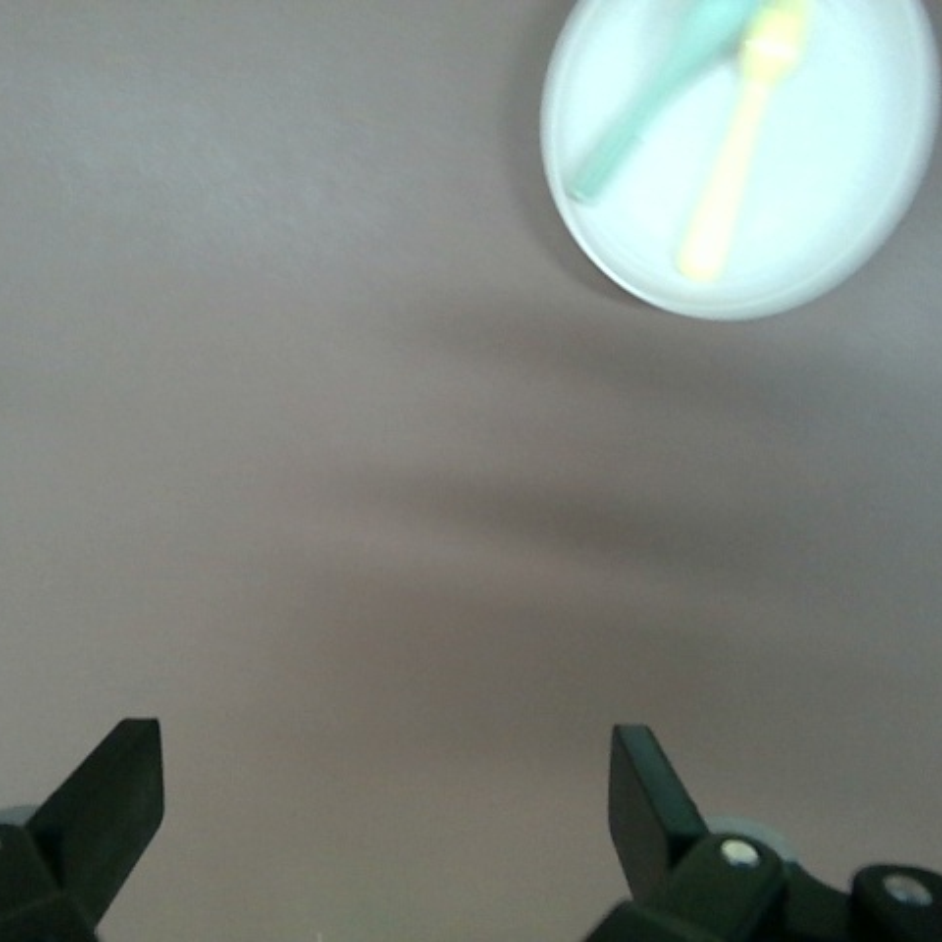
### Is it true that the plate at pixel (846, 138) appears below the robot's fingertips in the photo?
no

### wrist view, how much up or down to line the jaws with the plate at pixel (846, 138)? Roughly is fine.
227 mm up

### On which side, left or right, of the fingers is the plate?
right

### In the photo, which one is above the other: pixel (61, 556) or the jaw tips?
pixel (61, 556)

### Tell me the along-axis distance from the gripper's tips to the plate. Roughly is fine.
271 mm

